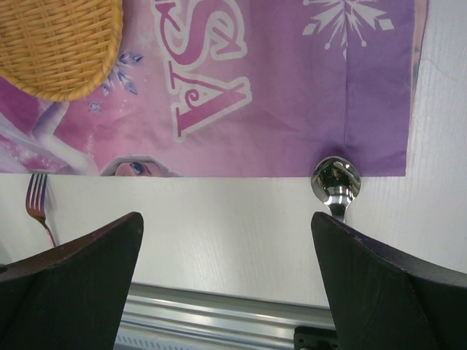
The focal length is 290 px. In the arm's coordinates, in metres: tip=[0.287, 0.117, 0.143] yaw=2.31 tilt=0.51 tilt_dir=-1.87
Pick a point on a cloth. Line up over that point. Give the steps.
Cloth: pixel (221, 87)
Where the gripper would land: (265, 143)
Gap right in the picture ≈ -0.042 m
Gap up in the picture ≈ 0.046 m
Picture right, in the arm's axes = (cos(yaw), sin(yaw)) = (cos(2.31), sin(2.31)) = (-0.674, 0.739)
Picture up, in the arm's axes = (-sin(yaw), cos(yaw)) = (-0.739, -0.674)
Move = gap right · picture right + gap up · picture up = -0.042 · (-0.674, 0.739) + 0.046 · (-0.739, -0.674) = (-0.006, -0.062) m
New position = tip + move = (0.287, 0.117) + (-0.006, -0.062) = (0.281, 0.055) m
Length of the move = √((-0.006)² + (-0.062)²) = 0.062 m
Already lined up (within 0.02 m)? 0.062 ≥ 0.02, so no
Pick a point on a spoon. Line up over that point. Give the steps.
Spoon: pixel (336, 182)
Where the gripper would land: (265, 143)
Gap right in the picture ≈ 0.065 m
Gap up in the picture ≈ -0.024 m
Picture right, in the arm's axes = (cos(yaw), sin(yaw)) = (cos(2.31), sin(2.31)) = (-0.674, 0.739)
Picture up, in the arm's axes = (-sin(yaw), cos(yaw)) = (-0.739, -0.674)
Move = gap right · picture right + gap up · picture up = 0.065 · (-0.674, 0.739) + (-0.024) · (-0.739, -0.674) = (-0.026, 0.064) m
New position = tip + move = (0.287, 0.117) + (-0.026, 0.064) = (0.261, 0.181) m
Length of the move = √((-0.026)² + 0.064²) = 0.069 m
Already lined up (within 0.02 m)? 0.069 ≥ 0.02, so no
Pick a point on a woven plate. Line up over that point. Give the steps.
Woven plate: pixel (59, 44)
Where the gripper would land: (265, 143)
Gap right in the picture ≈ -0.194 m
Gap up in the picture ≈ 0.080 m
Picture right, in the arm's axes = (cos(yaw), sin(yaw)) = (cos(2.31), sin(2.31)) = (-0.674, 0.739)
Picture up, in the arm's axes = (-sin(yaw), cos(yaw)) = (-0.739, -0.674)
Move = gap right · picture right + gap up · picture up = -0.194 · (-0.674, 0.739) + 0.080 · (-0.739, -0.674) = (0.072, -0.197) m
New position = tip + move = (0.287, 0.117) + (0.072, -0.197) = (0.359, -0.080) m
Length of the move = √(0.072² + (-0.197)²) = 0.210 m
Already lined up (within 0.02 m)? 0.210 ≥ 0.02, so no
